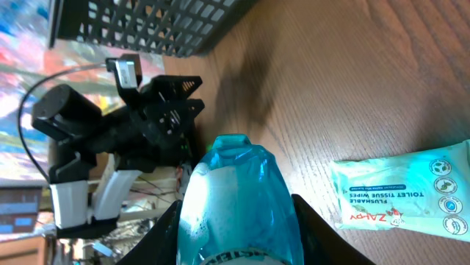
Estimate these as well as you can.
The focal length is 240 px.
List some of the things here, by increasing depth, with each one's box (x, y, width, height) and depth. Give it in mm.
1. teal wet wipes pack: [331, 140, 139, 101], 203 mm
2. black plastic basket: [49, 0, 207, 57], 416 mm

